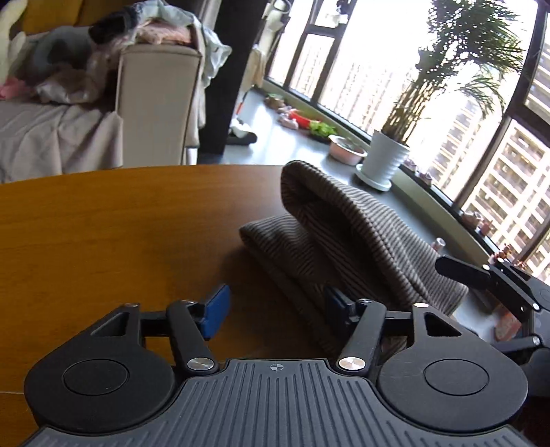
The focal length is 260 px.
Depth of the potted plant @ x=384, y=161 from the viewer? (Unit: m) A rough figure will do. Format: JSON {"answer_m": 1.72}
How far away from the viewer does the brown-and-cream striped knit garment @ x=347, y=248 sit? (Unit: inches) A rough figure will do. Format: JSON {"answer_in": 7}
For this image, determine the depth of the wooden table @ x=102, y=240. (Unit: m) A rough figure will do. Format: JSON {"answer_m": 0.20}
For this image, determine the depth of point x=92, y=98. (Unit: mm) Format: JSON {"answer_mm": 563}
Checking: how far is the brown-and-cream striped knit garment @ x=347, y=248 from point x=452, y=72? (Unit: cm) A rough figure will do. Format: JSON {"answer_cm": 195}
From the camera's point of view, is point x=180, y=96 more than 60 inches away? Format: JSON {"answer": false}
